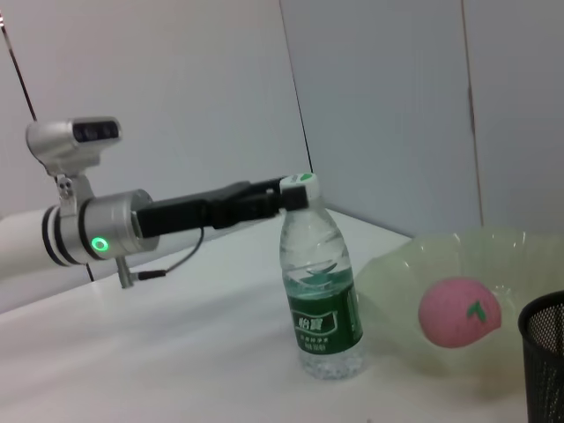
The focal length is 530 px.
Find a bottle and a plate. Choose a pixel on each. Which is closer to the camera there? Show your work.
Bottle: pixel (321, 291), depth ≈ 43.2 cm
Plate: pixel (397, 274), depth ≈ 54.2 cm
Compare the depths: 43.2 < 54.2
Closer to the camera: bottle
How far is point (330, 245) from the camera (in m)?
0.434
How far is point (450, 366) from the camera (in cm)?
42.7
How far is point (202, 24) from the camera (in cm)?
80.8
